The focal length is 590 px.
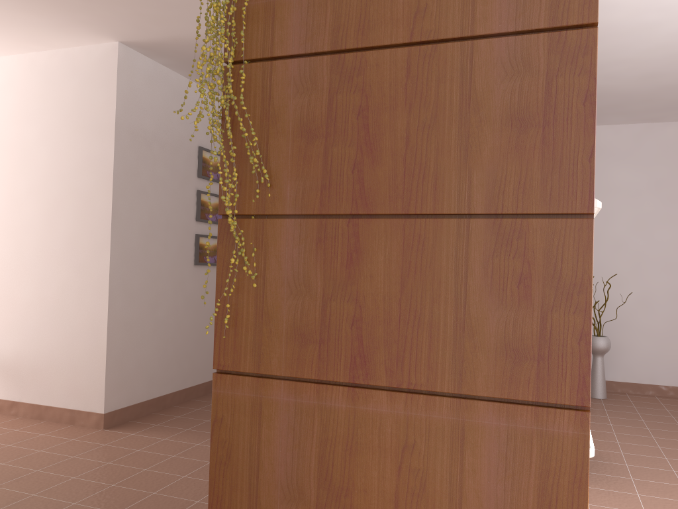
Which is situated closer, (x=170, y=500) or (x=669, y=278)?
(x=170, y=500)

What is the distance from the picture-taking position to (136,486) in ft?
9.25

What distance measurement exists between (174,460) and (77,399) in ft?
3.42

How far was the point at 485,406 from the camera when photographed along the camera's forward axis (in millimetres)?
1281

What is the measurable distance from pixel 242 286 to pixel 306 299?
0.59 feet

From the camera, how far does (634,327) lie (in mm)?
5417

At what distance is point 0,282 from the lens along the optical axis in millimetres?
4093

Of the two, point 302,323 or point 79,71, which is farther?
point 79,71

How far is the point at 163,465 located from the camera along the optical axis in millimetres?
3115

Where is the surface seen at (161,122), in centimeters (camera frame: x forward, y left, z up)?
(425, 128, 95)

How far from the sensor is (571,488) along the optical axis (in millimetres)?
1217

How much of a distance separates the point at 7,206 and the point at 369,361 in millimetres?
3660

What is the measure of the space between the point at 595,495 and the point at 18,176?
4.05 meters

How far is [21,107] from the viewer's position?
4078 mm

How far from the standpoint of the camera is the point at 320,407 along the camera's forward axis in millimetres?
1413

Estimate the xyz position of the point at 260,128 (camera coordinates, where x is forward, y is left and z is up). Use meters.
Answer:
(1.49, 0.20, 0.32)

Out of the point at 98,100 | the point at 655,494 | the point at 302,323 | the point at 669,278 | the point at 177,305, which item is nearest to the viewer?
the point at 302,323

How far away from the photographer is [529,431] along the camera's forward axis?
1248 millimetres

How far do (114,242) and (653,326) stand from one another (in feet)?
15.3

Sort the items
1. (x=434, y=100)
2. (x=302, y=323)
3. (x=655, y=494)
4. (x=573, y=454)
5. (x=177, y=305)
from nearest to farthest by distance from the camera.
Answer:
(x=573, y=454)
(x=434, y=100)
(x=302, y=323)
(x=655, y=494)
(x=177, y=305)

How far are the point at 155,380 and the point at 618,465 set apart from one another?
3060 mm

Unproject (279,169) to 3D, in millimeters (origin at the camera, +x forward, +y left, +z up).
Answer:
(1470, 150, 213)
